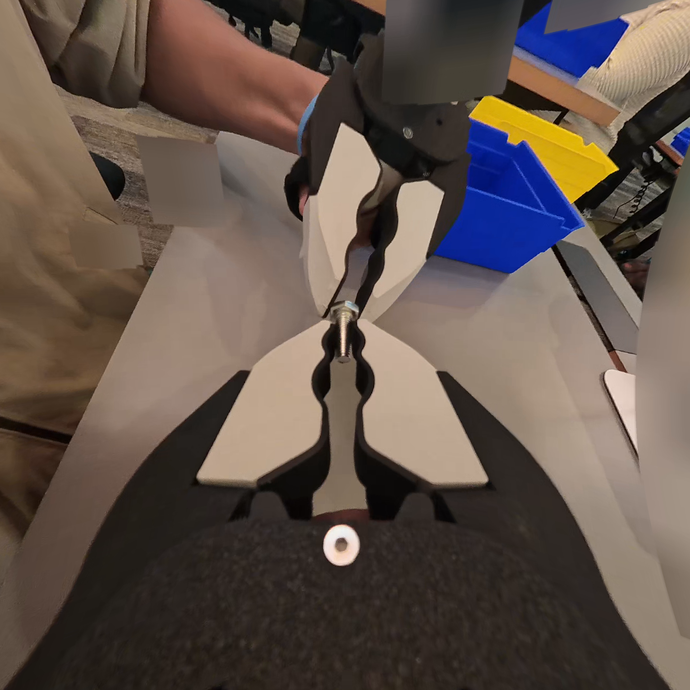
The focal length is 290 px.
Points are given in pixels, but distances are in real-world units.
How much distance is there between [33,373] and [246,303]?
15.7 centimetres

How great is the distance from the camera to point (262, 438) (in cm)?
7.2

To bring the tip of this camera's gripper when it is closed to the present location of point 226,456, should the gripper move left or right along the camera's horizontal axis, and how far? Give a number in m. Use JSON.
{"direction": "left", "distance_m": 0.027}

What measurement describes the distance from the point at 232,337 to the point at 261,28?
2.27 m

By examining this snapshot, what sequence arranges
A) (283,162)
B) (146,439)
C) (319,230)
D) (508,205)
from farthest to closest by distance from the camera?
(283,162)
(508,205)
(146,439)
(319,230)

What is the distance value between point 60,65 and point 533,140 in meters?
0.64

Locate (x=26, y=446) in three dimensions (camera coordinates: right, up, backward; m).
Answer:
(-0.222, -0.071, -0.202)

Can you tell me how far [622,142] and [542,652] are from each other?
1752 mm

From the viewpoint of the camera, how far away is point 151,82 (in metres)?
0.27

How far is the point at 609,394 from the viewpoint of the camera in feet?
1.22

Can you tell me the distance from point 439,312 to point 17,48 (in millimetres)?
383

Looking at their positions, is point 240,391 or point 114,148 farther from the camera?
point 114,148

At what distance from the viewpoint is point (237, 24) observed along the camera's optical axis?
2288mm

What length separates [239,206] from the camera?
0.33 metres

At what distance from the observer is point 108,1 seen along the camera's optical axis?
0.22m

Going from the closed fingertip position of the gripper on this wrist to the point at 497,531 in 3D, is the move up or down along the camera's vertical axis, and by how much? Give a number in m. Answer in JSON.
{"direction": "down", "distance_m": 0.045}

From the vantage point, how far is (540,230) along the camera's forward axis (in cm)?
36.4

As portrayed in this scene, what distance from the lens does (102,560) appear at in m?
0.05

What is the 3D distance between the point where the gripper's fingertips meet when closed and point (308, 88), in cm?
21.8

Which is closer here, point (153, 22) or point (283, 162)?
point (153, 22)

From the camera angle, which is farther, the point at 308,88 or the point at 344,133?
the point at 308,88

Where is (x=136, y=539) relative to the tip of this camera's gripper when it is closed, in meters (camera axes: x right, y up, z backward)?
(-0.038, -0.045, 0.091)

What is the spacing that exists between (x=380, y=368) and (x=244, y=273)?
235 millimetres

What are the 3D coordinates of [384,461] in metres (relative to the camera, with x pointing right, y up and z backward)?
(0.009, -0.027, -0.067)

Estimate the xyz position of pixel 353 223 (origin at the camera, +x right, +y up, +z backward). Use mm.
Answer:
(4, 59, -141)

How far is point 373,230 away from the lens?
0.634 ft

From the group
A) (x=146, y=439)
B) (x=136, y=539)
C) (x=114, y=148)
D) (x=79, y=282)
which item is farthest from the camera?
(x=114, y=148)
